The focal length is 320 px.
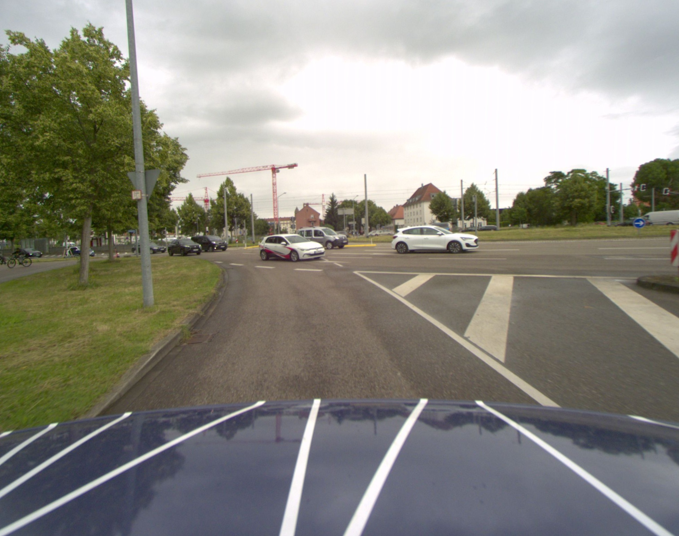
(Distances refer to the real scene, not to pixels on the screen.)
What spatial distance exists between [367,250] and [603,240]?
13.9m

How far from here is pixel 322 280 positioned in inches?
417

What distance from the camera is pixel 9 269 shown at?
22181mm

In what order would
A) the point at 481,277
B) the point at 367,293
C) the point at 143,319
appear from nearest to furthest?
the point at 143,319 < the point at 367,293 < the point at 481,277

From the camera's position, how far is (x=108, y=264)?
76.8 ft

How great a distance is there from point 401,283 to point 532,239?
16289 millimetres

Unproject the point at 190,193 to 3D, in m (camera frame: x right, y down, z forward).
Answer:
(-35.13, -17.42, 70.60)

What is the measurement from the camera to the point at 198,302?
7410 millimetres

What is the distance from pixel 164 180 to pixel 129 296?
970cm

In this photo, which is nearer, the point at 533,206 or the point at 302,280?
the point at 302,280

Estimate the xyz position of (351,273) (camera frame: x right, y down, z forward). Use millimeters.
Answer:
(382, 168, 11773)

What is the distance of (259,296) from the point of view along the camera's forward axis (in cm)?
852

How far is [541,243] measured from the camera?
19946 millimetres

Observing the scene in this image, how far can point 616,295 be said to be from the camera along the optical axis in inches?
272

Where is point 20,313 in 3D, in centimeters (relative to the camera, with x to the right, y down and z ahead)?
(-790, 113, 737)

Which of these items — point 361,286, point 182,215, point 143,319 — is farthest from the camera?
point 182,215

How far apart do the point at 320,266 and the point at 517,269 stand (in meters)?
7.85

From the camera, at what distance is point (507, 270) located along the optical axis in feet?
35.4

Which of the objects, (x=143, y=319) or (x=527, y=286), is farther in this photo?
(x=527, y=286)

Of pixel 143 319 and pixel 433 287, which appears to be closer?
pixel 143 319

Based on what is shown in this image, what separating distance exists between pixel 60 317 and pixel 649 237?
27918 millimetres

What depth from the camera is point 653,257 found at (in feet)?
40.4

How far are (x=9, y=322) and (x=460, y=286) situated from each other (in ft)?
35.1
